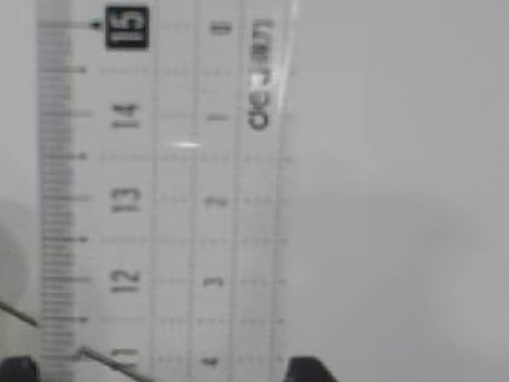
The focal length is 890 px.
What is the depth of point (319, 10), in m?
0.527
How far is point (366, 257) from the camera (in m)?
0.413
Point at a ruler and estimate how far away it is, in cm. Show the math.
Position in the image: (162, 75)
Opposite edges: (40, 321), (282, 321)
Size in the image = 282 − 40 = 242 px
Real size ≈ 3.2 cm
Distance from the camera = focal length × real size ÷ size in the image = 890 × 3.2 ÷ 242 = 11.8 cm
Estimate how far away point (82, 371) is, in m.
0.117
